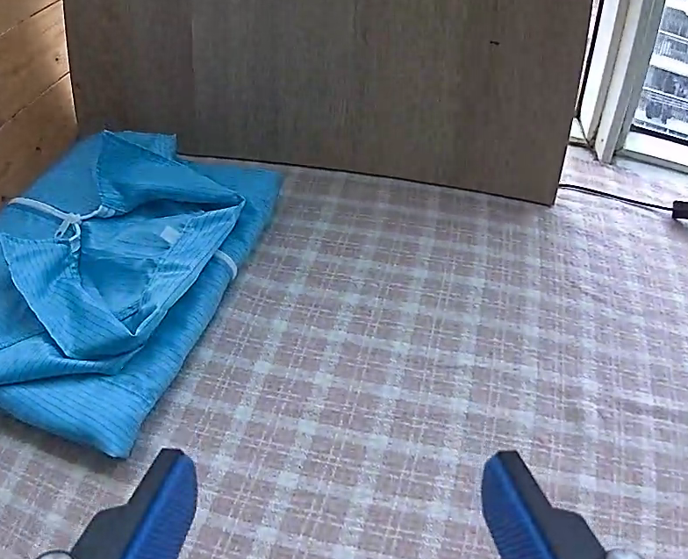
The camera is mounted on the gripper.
direct distance the white zipper @ (68, 231)–the pink-and-white checked cloth @ (423, 346): 0.283 m.
farther one between the white zipper @ (68, 231) and the pink-and-white checked cloth @ (423, 346): The white zipper.
point (428, 510) camera depth: 0.257 m.
more distant of point (206, 557) / point (527, 261): Point (527, 261).
extra depth of point (335, 383) over point (263, 555): 0.072 m.
camera depth of point (543, 450): 0.277 m.
point (77, 253) depth estimate: 0.374 m.
